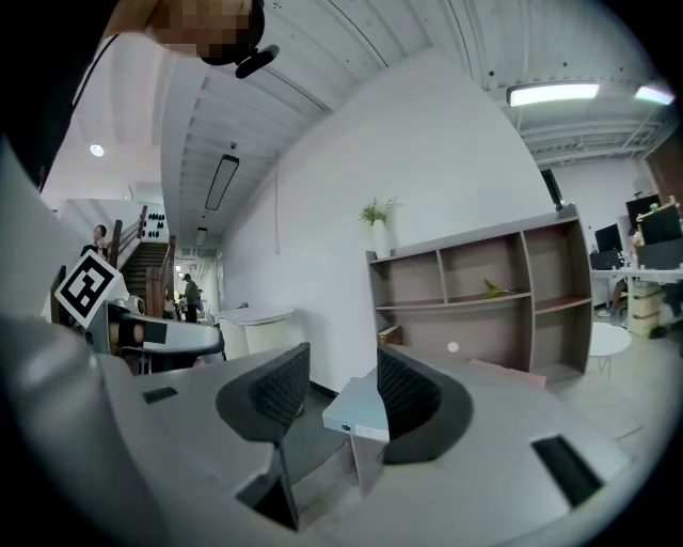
### How far off is the surface at (219, 279) from whoever took this picture (m)? No need to be exact.
4.0 meters

### Depth-wise, the surface at (278, 282) or the surface at (318, 303): which comes first?
the surface at (318, 303)

### For this image, determine the depth of the surface at (286, 221). Answer in m. No need to be exact.
1.5 meters

### Tell which is farther away: the surface at (385, 190) or the surface at (217, 167).
the surface at (217, 167)

### Report the depth value at the surface at (314, 124). Answer in m. No need to be exact.
1.3 meters

